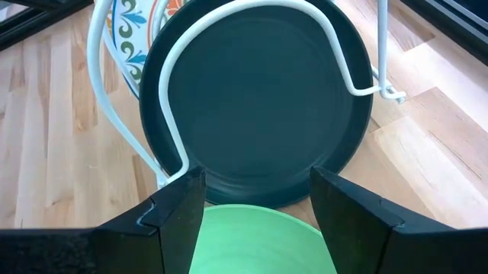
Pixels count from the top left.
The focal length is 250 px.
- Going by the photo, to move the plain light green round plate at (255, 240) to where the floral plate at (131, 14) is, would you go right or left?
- Left
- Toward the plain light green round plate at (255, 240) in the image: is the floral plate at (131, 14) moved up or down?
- Down
